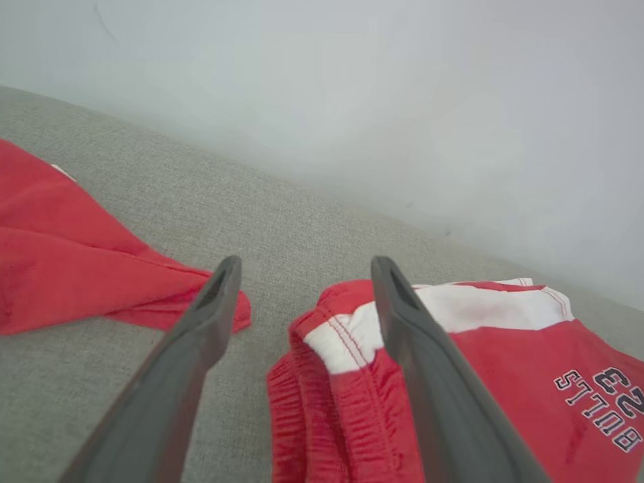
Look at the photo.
Quick one: depth of the spot at (142, 177)? -> 0.233 m
Along the viewing direction, how far away is the spot at (300, 65)? -> 0.356 m
From where this photo was taken, how far away is the spot at (337, 347)? -> 0.125 m
Say the depth of the spot at (458, 196). -> 0.471 m
I want to know how far the spot at (337, 347) is from the spot at (142, 177). -> 0.196 m
Check which of the spot at (96, 178) and the spot at (221, 398) is farther from the camera. -> The spot at (96, 178)
How much distance separates the camera from the spot at (579, 123)? -> 0.388 m
